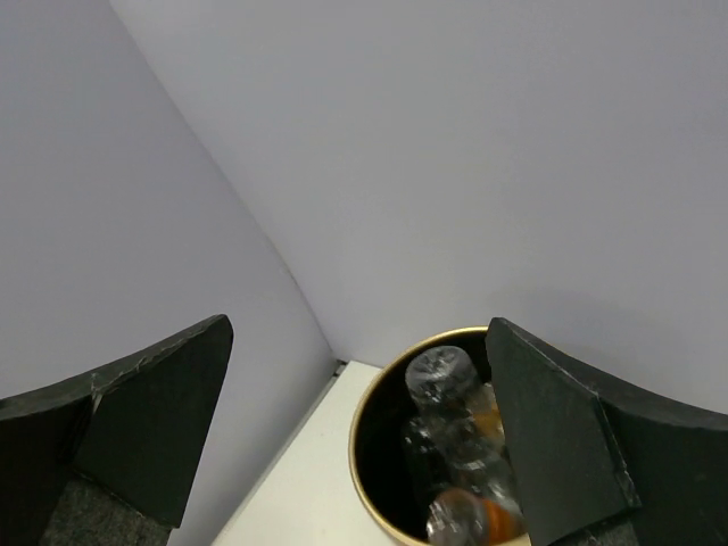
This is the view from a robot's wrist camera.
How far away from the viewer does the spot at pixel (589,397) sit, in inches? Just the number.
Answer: 3.2
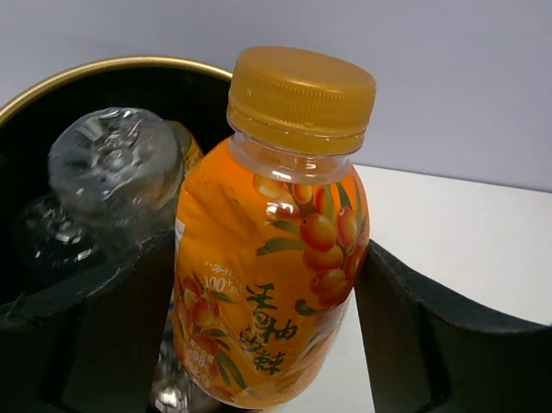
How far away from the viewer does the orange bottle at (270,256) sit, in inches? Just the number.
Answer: 4.1
